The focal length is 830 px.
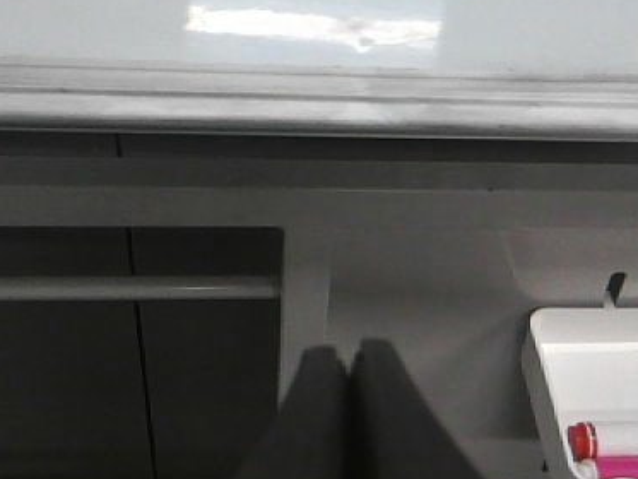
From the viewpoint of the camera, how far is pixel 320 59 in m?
0.258

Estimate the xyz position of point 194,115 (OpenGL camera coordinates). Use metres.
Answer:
(-0.038, 0.038, -0.254)

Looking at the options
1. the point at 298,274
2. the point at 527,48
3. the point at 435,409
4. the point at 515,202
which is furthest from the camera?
the point at 435,409

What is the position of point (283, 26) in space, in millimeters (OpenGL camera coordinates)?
(-11, 66, -255)

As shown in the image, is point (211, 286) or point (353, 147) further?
point (211, 286)

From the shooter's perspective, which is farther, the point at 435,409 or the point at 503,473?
the point at 503,473

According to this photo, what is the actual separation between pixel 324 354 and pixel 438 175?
0.591 feet

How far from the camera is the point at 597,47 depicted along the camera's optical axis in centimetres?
26.2

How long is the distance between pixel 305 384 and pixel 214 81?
171mm

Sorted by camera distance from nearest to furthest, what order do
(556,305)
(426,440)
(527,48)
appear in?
(426,440)
(527,48)
(556,305)

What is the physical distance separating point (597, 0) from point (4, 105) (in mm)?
185

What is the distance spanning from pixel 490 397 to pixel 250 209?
6.86 inches

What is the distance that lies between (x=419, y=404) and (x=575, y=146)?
0.200 meters

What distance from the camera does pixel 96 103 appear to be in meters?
0.253

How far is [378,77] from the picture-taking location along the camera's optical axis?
25.8cm

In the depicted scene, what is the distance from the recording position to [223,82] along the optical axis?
25.6 cm

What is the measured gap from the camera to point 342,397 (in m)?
0.098

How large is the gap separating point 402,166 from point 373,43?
0.041 metres

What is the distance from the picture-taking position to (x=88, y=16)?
0.252 m

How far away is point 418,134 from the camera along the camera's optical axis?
260 mm

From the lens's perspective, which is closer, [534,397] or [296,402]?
[296,402]

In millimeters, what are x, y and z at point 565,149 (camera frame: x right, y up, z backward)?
(83, 30, -276)

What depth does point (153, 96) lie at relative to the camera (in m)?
0.254
